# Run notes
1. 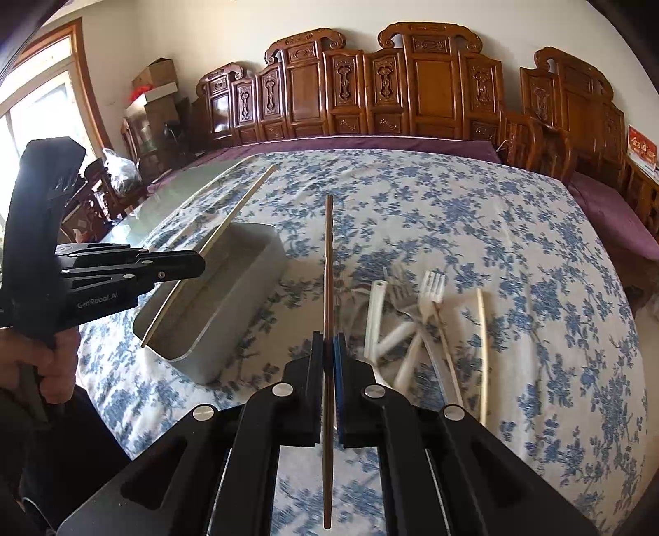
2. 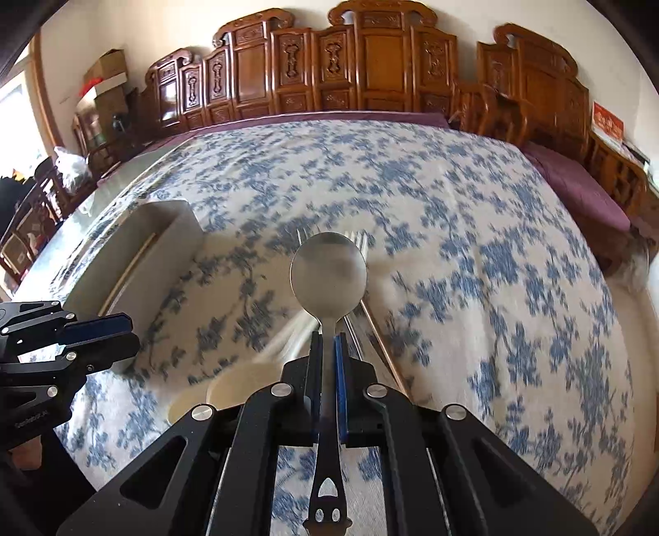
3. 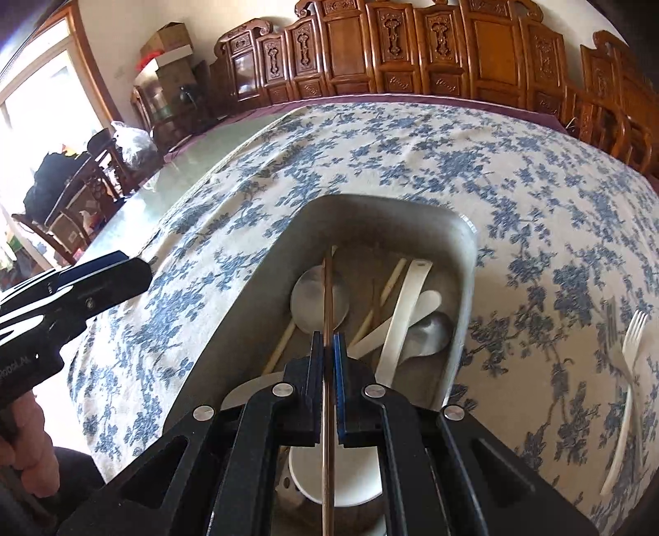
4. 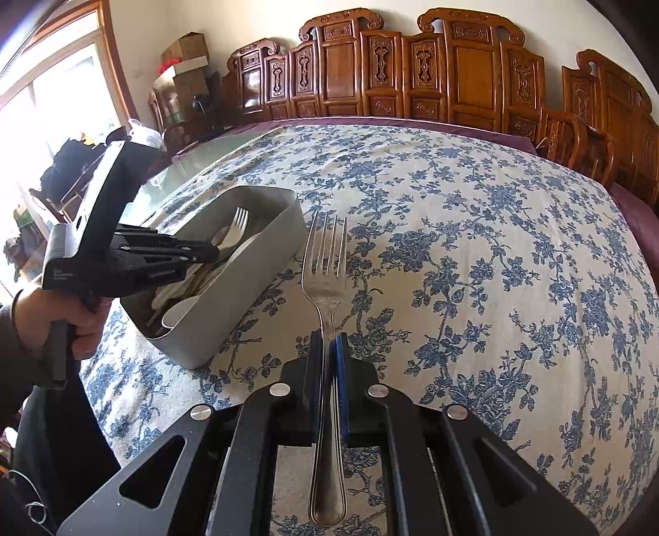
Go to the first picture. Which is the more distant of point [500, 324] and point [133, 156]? point [133, 156]
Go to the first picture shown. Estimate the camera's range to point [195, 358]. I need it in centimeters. ~20.6cm
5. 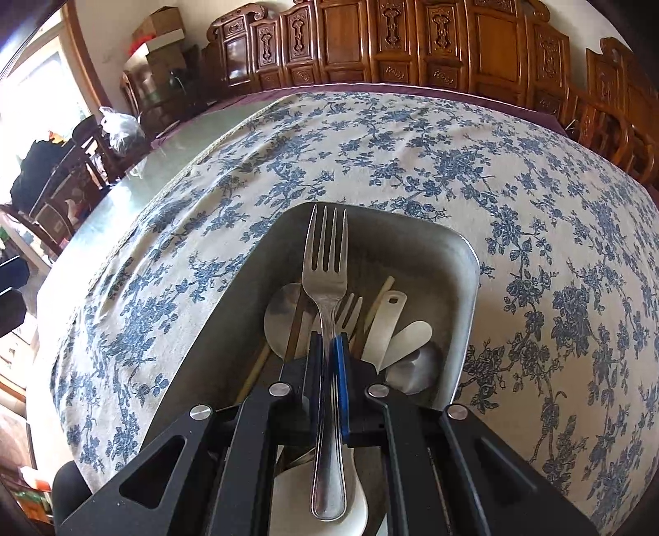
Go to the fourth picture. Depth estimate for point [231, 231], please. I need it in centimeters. ~29.7cm
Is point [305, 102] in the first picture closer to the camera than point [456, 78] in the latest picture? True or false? false
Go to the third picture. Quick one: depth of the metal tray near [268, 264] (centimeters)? ~16.0cm
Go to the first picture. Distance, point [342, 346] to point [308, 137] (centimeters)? ~141.8cm
